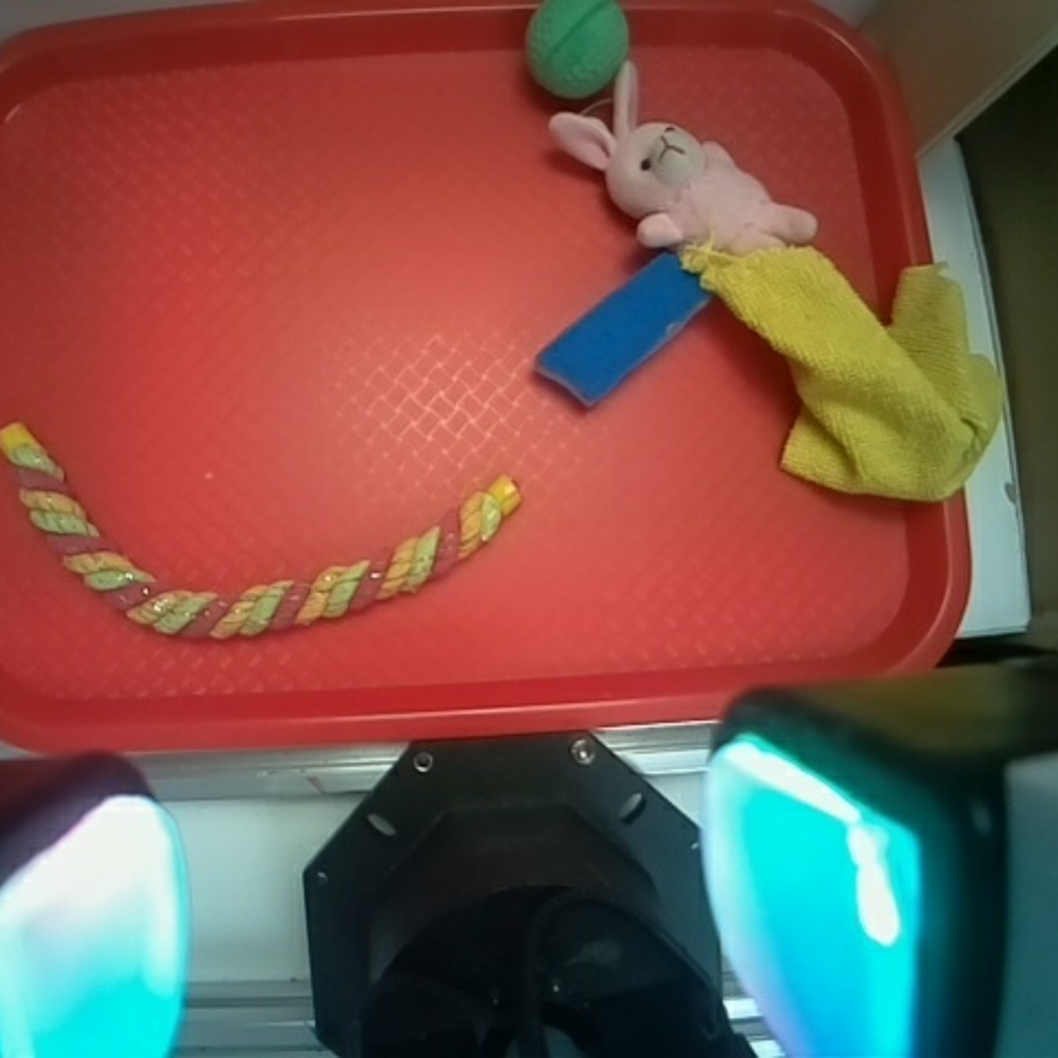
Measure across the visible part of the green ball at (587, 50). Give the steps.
Real size: about 4.0 cm
Edges: (525, 50), (627, 50)
Size in the image = 627 - 525 = 102 px
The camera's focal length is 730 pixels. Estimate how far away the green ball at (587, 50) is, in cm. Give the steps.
Depth = focal length * real size / size in the image = 730 * 4.0 / 102 = 28.6 cm
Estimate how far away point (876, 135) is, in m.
0.296
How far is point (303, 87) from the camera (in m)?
0.300
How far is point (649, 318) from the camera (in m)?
0.279
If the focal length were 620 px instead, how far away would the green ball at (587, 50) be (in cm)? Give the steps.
Depth = focal length * real size / size in the image = 620 * 4.0 / 102 = 24.3 cm
